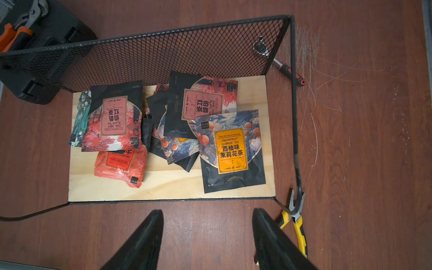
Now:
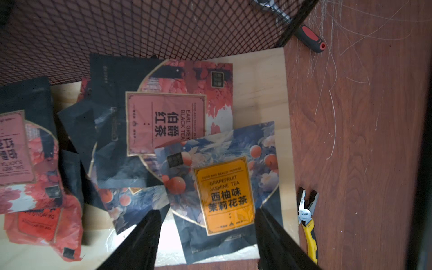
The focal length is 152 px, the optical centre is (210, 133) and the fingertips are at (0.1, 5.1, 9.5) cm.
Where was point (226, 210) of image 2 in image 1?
[230, 157]
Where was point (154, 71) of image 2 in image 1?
[198, 80]
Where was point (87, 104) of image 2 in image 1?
[161, 94]
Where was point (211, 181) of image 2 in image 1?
[223, 139]
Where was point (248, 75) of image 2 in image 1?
[246, 87]
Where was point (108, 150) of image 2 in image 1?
[171, 116]
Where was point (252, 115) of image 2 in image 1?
[247, 108]
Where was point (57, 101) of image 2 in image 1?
[142, 94]
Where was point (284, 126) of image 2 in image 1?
[265, 116]
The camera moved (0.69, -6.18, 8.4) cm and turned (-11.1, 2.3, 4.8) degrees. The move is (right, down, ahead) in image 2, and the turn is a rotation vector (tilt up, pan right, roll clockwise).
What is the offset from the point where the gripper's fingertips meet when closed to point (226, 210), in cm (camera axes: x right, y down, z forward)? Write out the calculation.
Same point in image 1: (230, 157)
Lens distortion: small
With the camera's turn undone = (230, 157) rotated by (11.1, -2.3, -4.8) degrees = (224, 126)
Parallax in y = 126 - 210 = -84 px
Pixels from centre = 126 - 133 = -7 px
Depth = (focal length * move down - pixels from centre * move ahead) / parallax = (152 * (-6.18) - (-7) * 8.4) / (-84) = (-939.36 - (-58.8)) / (-84) = -880.56 / (-84) = 10.5 cm
Right of the camera ~ 1.1 cm
Down from the camera ~ 5.0 cm
From the fingertips = (right, down, depth) - fingertips = (1.1, 5.0, 10.5) - (0.1, 5.1, 9.5) = (1.0, -0.1, 1.0) cm
Between the fingers? maybe
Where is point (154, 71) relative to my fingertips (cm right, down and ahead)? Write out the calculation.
Same point in image 1: (198, 80)
Lens distortion: small
With the camera's turn undone = (198, 80) rotated by (11.1, -2.3, -4.8) degrees = (184, 45)
Parallax in x = 184 - 154 = 30 px
Pixels from centre = 184 - 210 = -26 px
Depth = (focal length * move right - pixels from centre * move ahead) / parallax = (152 * 0.69 - (-26) * 8.4) / 30 = (104.88 - (-218.4)) / 30 = 323.28 / 30 = 10.8 cm
Right of the camera ~ -4.0 cm
Down from the camera ~ -4.1 cm
From the fingertips = (right, down, depth) - fingertips = (-4.0, -4.1, 10.8) - (0.1, 5.1, 9.5) = (-4.1, -9.2, 1.3) cm
Between the fingers? no
